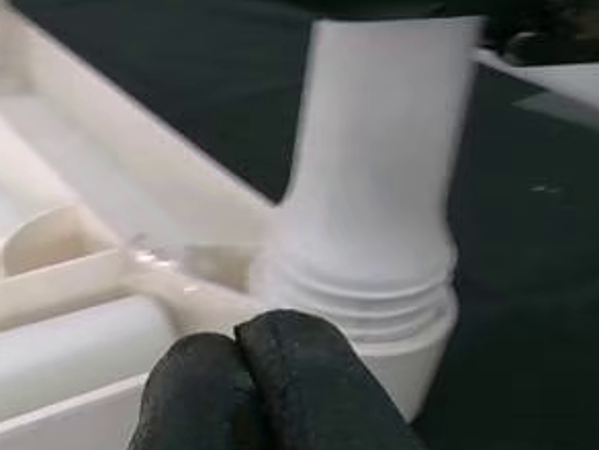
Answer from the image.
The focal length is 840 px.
Given the point at x=178, y=363 and the point at x=281, y=305, the farther one from the lens is the point at x=281, y=305.
The picture puts the point at x=387, y=70 at a depth of eight inches.
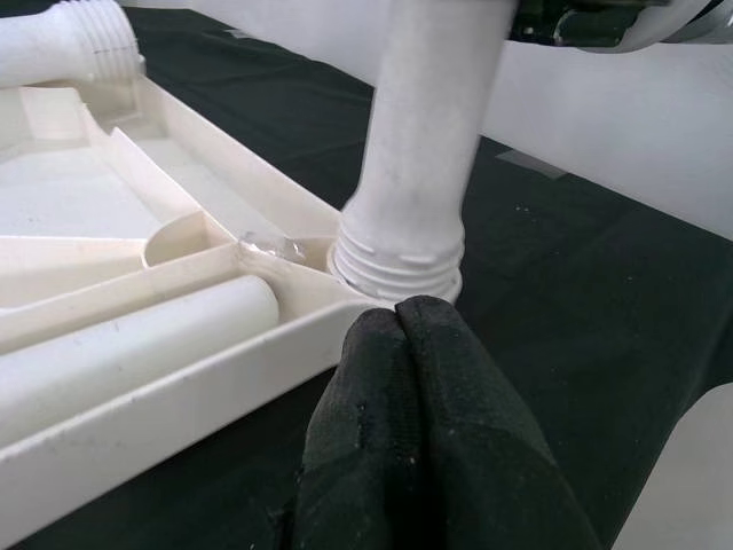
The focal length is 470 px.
Given the point at x=591, y=126 and the point at x=568, y=253, the farther one from the lens is the point at x=591, y=126.
The picture puts the point at x=97, y=53 at a depth of thirteen inches.
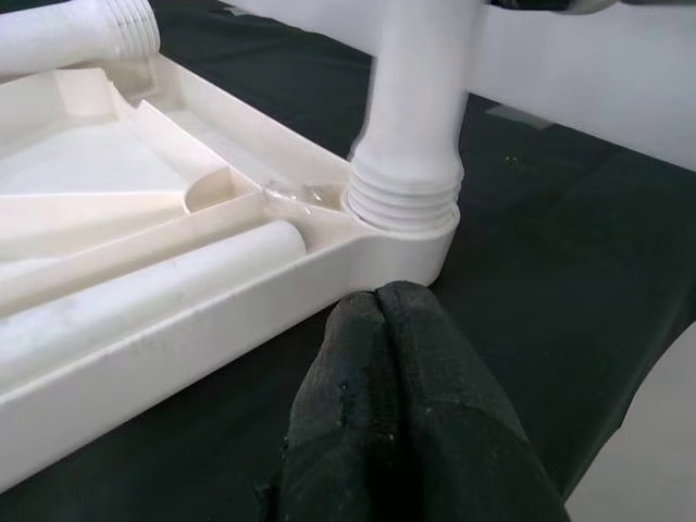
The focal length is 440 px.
Given the point at x=322, y=116 and the point at x=96, y=321, the farther one from the lens is the point at x=322, y=116.
The picture puts the point at x=247, y=117 at a depth of thirteen inches.
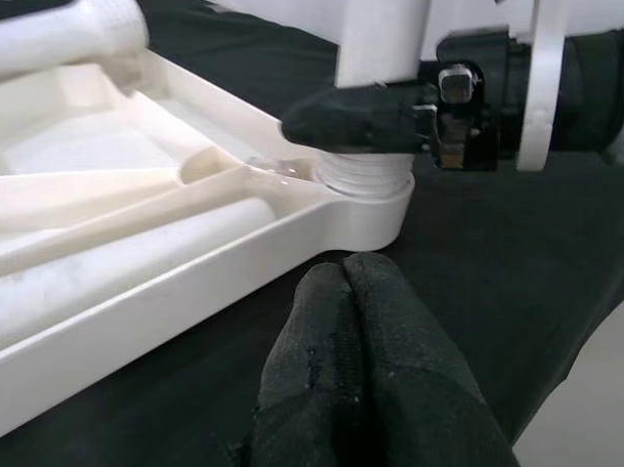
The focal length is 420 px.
Given the point at x=108, y=59 and the point at x=96, y=198, the farther one from the lens is the point at x=108, y=59.
The picture puts the point at x=405, y=310 at a depth of three inches.
